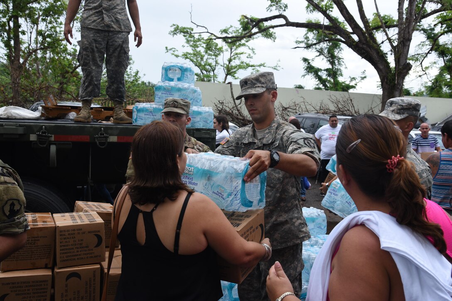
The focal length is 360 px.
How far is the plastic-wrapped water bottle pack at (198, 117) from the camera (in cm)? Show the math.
Edge pixels: (189, 116), (213, 116)
Real size ≈ 31.7 cm
Apparent size = 213 - 189 = 24 px
Depth = focal length × real size / apparent size = 360 × 31.7 / 24 = 475.5 cm
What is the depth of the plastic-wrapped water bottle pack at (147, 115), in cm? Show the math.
Edge pixels: (132, 114), (161, 114)
Real size ≈ 37.0 cm
Apparent size = 161 - 132 = 29 px
Depth = focal length × real size / apparent size = 360 × 37.0 / 29 = 459.3 cm
